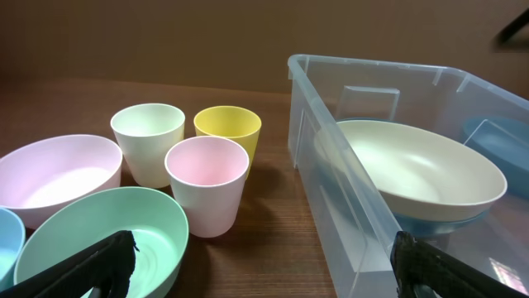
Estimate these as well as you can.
**Question:** Which word, left or right, makes 'the yellow cup is not to the ___ of the gripper' false from the camera's view?
**Answer:** left

**Question:** Would the green bowl at (136, 209) be right of centre in a horizontally flipped copy of this image?
**Answer:** yes

